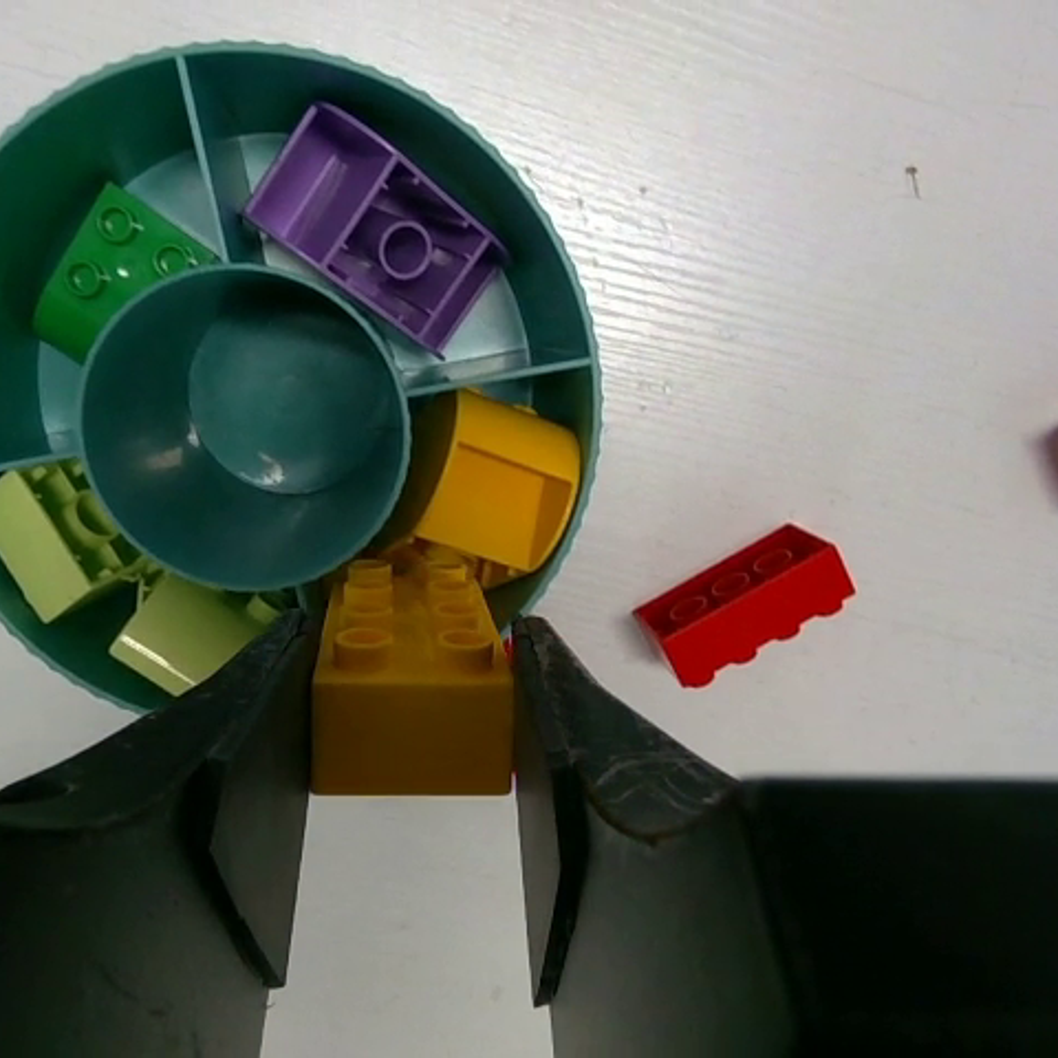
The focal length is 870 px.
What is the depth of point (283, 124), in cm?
21.4
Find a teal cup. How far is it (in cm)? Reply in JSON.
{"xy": [241, 402], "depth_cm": 25.0}
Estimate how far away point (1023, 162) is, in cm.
27.9
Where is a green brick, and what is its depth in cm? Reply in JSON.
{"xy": [124, 247], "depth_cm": 21.9}
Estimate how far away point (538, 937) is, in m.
0.102
